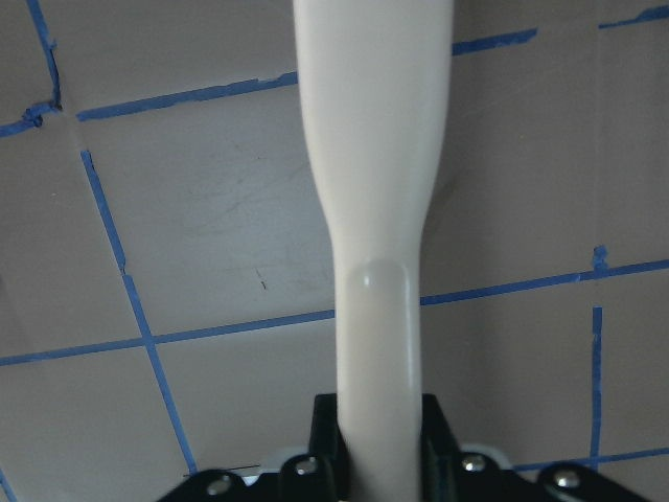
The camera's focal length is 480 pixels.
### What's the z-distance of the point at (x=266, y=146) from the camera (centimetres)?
Somewhere near 45.6 cm.

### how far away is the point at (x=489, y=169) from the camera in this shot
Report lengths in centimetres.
It's 46.2 cm away.

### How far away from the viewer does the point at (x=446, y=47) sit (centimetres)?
13.7 cm.

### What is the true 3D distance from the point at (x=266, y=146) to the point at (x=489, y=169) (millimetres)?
~213 mm

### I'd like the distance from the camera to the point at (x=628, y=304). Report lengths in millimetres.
The depth is 509 mm.

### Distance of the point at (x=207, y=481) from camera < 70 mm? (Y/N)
N

